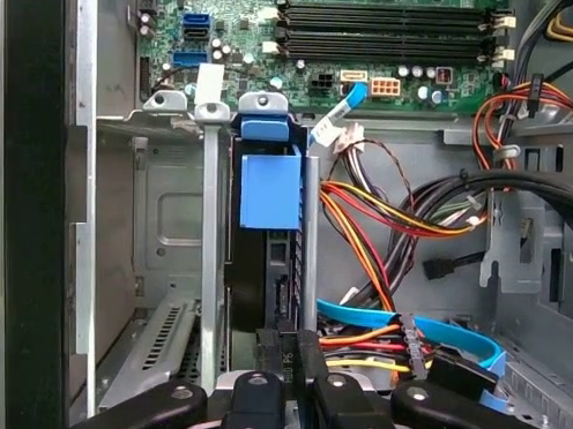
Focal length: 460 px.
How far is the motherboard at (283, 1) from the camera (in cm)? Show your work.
True size ~ 24.2 cm
Opposite edges: (139, 1), (508, 1)
Size in pixels = 508 - 139 = 369 px
Distance from the camera = focal length * true size / size in pixels = 460 * 24.2 / 369 = 30.2 cm
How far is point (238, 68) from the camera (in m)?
0.298
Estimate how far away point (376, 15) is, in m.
0.295
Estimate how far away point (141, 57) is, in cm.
29.3
